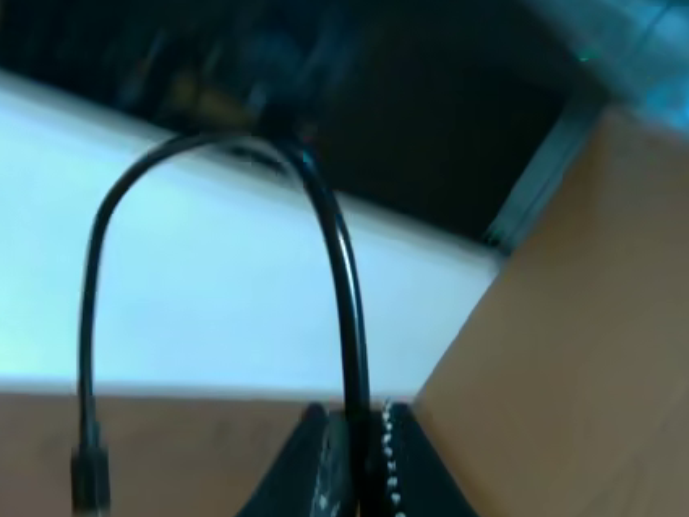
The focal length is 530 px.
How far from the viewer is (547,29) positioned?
3.416 feet

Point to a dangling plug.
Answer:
[88,482]

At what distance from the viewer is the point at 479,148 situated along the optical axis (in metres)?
1.09

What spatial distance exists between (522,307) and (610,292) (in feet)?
0.59

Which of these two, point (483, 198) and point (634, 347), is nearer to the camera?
point (634, 347)

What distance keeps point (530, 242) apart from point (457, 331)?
25.6 centimetres

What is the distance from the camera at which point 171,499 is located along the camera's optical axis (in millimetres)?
686

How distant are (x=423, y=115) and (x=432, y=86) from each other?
0.06 m

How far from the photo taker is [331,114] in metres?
0.99

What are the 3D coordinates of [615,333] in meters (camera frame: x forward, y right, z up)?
(0.932, 0.487, -0.134)

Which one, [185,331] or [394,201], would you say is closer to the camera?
[185,331]

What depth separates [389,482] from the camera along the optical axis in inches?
2.77

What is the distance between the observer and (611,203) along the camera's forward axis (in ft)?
3.19

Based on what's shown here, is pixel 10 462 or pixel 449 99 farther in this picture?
pixel 449 99

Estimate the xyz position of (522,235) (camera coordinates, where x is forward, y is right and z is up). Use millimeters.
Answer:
(1128, 386, 49)

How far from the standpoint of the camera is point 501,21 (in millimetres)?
1010

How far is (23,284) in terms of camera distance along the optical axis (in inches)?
25.17

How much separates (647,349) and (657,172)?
314 mm
